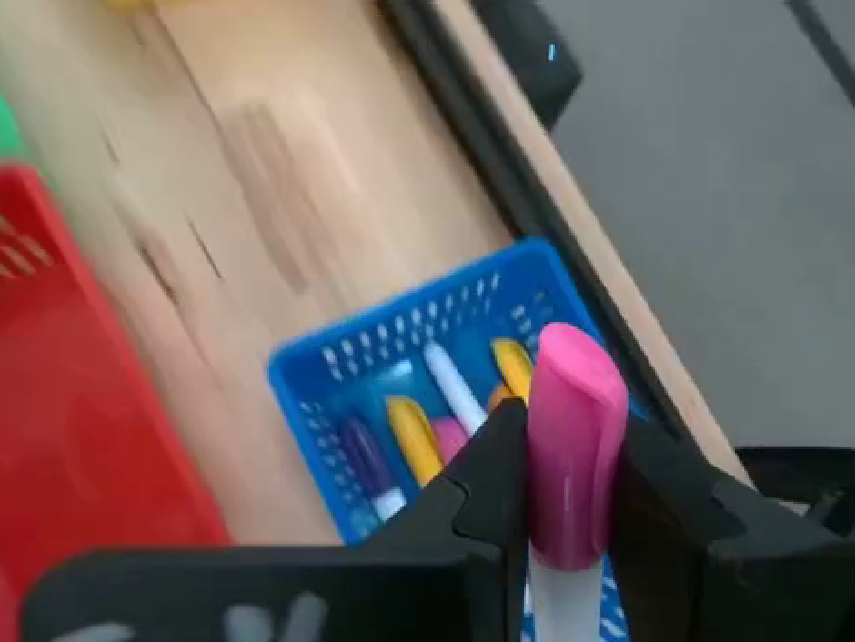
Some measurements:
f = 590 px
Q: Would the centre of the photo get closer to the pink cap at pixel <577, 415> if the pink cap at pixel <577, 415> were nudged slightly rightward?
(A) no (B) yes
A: (A)
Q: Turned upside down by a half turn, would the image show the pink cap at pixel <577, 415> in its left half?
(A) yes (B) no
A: (A)
